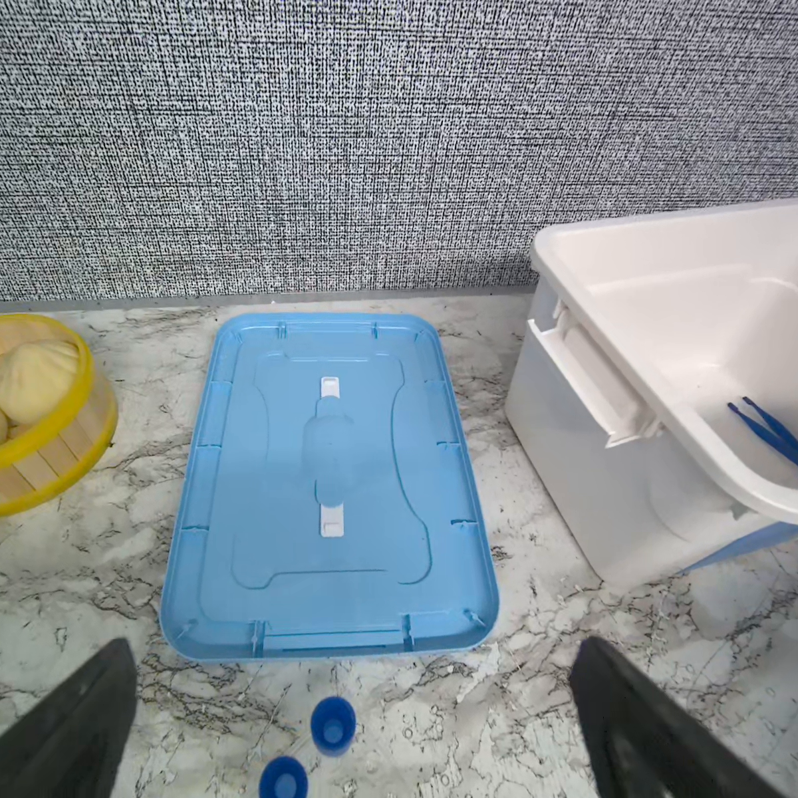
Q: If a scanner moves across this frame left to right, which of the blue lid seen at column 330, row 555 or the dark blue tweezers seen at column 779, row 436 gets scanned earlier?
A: the blue lid
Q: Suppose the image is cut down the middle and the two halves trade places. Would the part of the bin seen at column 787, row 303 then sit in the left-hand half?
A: yes
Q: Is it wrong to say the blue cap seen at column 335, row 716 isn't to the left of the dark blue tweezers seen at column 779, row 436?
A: yes
